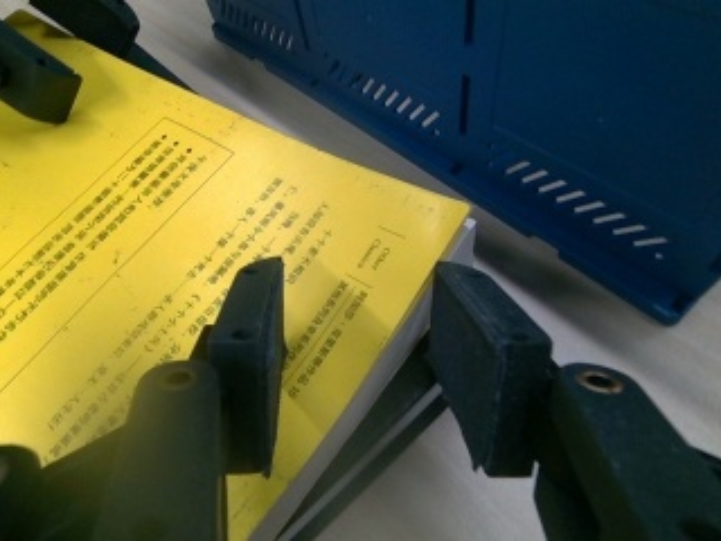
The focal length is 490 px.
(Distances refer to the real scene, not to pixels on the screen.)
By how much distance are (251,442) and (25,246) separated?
10.4 cm

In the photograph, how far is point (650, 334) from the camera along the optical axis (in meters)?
0.154

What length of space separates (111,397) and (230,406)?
41 mm

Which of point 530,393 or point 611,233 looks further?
point 611,233

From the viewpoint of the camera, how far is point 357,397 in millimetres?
97

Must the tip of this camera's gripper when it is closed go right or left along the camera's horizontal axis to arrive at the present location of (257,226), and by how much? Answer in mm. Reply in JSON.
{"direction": "left", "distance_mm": 24}

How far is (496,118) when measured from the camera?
0.511 ft

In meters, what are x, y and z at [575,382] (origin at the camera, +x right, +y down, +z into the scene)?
(0.030, 0.016, 0.071)

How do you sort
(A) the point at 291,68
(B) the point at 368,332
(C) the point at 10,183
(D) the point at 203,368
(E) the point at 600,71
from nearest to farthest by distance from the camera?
1. (D) the point at 203,368
2. (B) the point at 368,332
3. (E) the point at 600,71
4. (C) the point at 10,183
5. (A) the point at 291,68

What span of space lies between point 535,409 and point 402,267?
4.4 centimetres

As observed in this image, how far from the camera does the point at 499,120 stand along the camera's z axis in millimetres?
156

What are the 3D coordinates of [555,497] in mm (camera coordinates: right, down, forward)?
(27, 31, 70)

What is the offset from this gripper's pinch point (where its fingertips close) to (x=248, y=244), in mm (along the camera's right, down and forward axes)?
(-26, -13, 7)

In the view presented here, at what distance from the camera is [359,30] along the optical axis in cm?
17.3

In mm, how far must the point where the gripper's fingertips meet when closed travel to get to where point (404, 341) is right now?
15

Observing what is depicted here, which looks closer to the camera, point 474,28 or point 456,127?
point 474,28

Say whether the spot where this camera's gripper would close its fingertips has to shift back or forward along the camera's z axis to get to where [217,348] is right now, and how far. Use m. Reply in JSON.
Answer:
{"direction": "back", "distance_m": 0.045}

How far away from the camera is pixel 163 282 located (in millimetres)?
114

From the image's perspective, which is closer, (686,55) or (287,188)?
(686,55)

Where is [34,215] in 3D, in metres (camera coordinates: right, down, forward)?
(-0.098, -0.017, 0.138)

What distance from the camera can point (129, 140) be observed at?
0.156 metres

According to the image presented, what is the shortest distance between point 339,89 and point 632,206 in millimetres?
124

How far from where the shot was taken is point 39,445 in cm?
9.0

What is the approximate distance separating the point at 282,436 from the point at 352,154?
140 mm

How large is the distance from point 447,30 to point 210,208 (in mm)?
86

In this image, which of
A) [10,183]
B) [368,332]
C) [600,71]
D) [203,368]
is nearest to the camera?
[203,368]

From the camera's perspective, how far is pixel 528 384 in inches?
2.94
